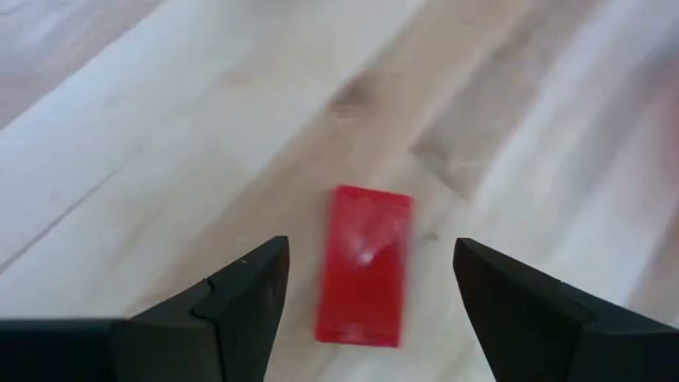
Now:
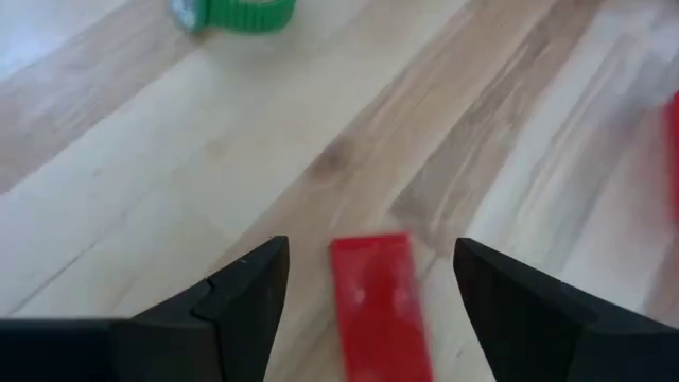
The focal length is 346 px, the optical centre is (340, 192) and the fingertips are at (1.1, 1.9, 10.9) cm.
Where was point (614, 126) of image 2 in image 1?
[647, 72]
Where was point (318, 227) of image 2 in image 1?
[337, 164]
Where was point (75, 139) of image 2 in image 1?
[83, 64]
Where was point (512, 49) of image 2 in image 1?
out of view
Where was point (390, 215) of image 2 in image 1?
[409, 156]
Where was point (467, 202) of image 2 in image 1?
[489, 143]
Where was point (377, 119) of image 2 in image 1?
[402, 52]
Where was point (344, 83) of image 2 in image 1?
[367, 11]
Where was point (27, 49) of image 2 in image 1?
out of view
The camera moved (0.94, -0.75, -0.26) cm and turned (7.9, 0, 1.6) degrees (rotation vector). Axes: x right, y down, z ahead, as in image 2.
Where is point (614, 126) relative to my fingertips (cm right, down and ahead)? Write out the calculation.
In image 1: (647, 72)
Lens distortion: small
Without the rotation = (647, 72) rotated by (-7.9, 0, -1.6) degrees = (633, 115)
Shift in x = 633 - 614 = 19 px
Pixels from centre = 633 - 340 = 293 px
Depth = (focal length × move right - pixels from centre × move ahead) / shift = (346 × 0.94 - 293 × (-0.26)) / 19 = (325.24 - (-76.18)) / 19 = 401.42 / 19 = 21.1 cm
Right of the camera ≈ 17.0 cm
Down from the camera ≈ -4.1 cm
Offset = (right, down, depth) - fingertips = (17.0, -4.1, 21.1) - (1.1, 1.9, 10.9) = (15.9, -6.0, 10.2) cm
Would the fingertips close on that exact spot? no
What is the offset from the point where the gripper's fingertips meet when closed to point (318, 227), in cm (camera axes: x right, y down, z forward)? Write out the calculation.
In image 1: (337, 164)
Lens distortion: small
Without the rotation = (337, 164) rotated by (-7.9, 0, -1.6) degrees = (337, 212)
Shift in x = 337 - 318 = 19 px
Pixels from centre = 337 - 340 = -3 px
Depth = (focal length × move right - pixels from centre × move ahead) / shift = (346 × 0.94 - (-3) × (-0.26)) / 19 = (325.24 - 0.78) / 19 = 324.46 / 19 = 17.1 cm
Right of the camera = (x - centre x) × depth / focal length = (318 - 340) × 17.1 / 346 = -1.1 cm
Down from the camera = (y - centre y) × depth / focal length = (227 - 192) × 17.1 / 346 = 1.7 cm
Offset = (right, down, depth) - fingertips = (-1.1, 1.7, 17.1) - (1.1, 1.9, 10.9) = (-2.2, -0.2, 6.2) cm
Would the fingertips close on that exact spot? no
